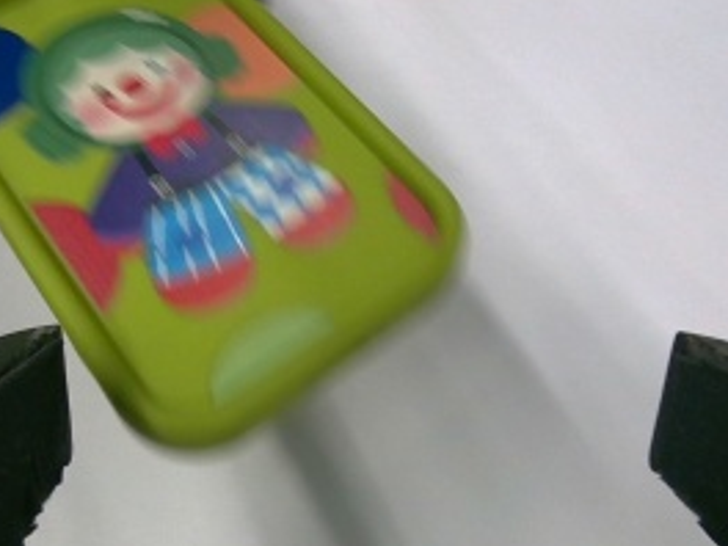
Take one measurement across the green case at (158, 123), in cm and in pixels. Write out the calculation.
Actual span ≈ 7.2 cm
Edge pixels: (4, 230), (287, 34)
Span in the image = √((287 - 4)² + (230 - 34)²) = 344 px
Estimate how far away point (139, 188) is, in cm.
11.6
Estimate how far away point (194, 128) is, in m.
0.123
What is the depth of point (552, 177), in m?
0.217
